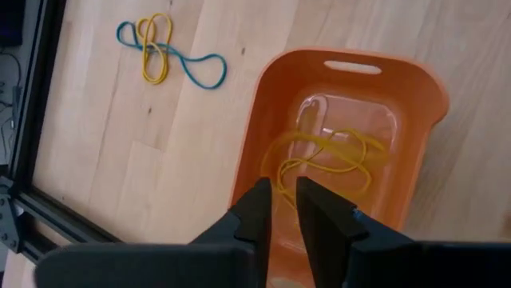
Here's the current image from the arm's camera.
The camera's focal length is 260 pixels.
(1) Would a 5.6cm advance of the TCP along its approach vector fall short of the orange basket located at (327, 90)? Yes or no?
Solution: Yes.
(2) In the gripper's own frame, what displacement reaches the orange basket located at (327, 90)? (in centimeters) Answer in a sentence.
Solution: The TCP reaches the orange basket located at (327, 90) after a tool-frame translation of 4.4cm to the right, 2.8cm up and 10.6cm forward.
